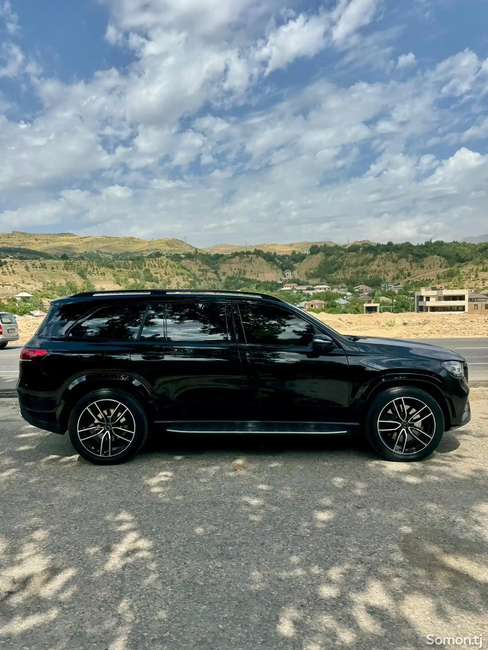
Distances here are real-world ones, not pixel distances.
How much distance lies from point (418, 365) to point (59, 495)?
11.8 feet

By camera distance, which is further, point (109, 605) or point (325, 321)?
point (325, 321)

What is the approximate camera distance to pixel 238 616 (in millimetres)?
2369

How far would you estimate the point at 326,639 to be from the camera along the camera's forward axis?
2201 millimetres

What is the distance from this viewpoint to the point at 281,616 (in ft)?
7.77

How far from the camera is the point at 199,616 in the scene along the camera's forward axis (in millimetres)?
2375

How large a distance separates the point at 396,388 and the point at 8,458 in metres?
4.15

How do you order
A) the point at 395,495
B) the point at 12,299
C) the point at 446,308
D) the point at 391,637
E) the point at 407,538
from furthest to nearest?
the point at 446,308 → the point at 12,299 → the point at 395,495 → the point at 407,538 → the point at 391,637

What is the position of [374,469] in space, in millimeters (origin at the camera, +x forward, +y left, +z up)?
(4402, -1258, -1396)

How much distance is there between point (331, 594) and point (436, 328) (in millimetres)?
25932

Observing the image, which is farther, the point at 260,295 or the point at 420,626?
the point at 260,295

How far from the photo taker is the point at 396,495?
12.5 feet

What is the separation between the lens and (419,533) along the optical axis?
318 cm

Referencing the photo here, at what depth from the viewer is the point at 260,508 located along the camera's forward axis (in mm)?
3592

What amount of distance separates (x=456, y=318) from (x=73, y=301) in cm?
2971

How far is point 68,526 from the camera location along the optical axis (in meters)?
3.34

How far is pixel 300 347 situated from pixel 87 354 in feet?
7.23

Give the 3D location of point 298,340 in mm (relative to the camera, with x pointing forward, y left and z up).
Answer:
(4785, -569, -167)

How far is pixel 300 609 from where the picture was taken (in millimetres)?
2428

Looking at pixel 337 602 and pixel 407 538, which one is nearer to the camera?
pixel 337 602

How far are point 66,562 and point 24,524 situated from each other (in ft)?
2.31

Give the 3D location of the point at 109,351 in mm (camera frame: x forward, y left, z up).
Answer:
(4727, 1395, -272)

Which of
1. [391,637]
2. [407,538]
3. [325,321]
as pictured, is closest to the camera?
[391,637]
